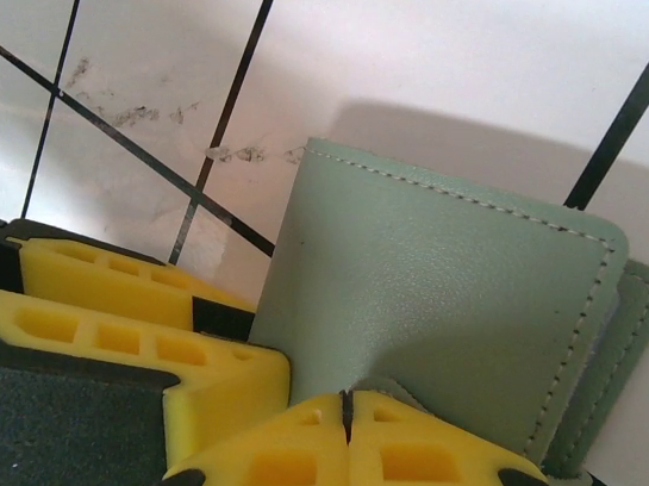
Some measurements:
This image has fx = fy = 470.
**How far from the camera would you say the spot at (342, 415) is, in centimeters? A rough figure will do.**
8

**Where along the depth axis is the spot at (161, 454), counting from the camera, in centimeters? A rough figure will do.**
8

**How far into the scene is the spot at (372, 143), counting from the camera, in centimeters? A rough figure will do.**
12

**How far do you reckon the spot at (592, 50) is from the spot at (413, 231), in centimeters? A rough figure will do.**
5

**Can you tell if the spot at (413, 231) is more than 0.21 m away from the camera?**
no

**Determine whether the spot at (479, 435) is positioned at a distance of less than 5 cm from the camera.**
no

